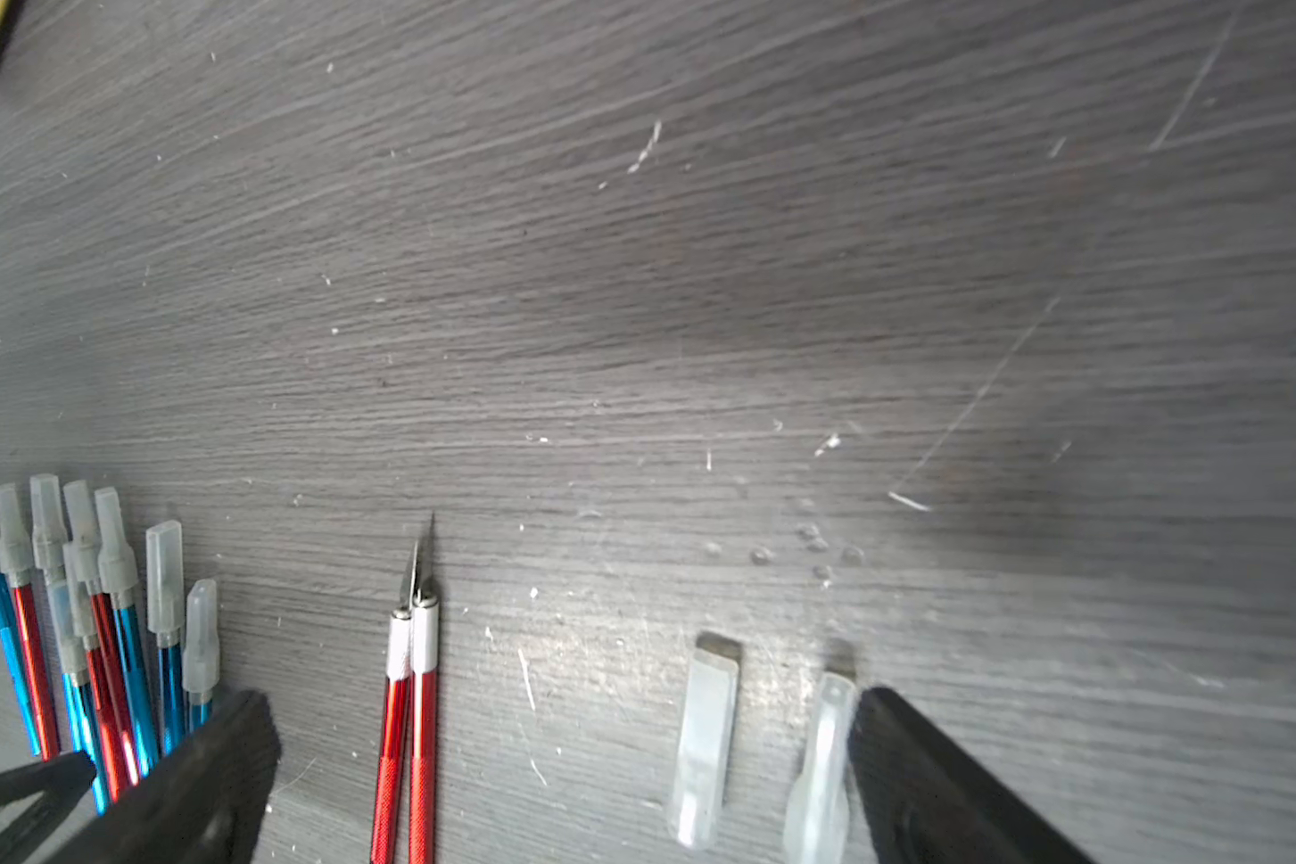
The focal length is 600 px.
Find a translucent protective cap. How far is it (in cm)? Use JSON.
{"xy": [168, 533], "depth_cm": 24.7}
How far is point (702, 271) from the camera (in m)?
0.134
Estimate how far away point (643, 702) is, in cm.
15.7
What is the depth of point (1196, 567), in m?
0.102
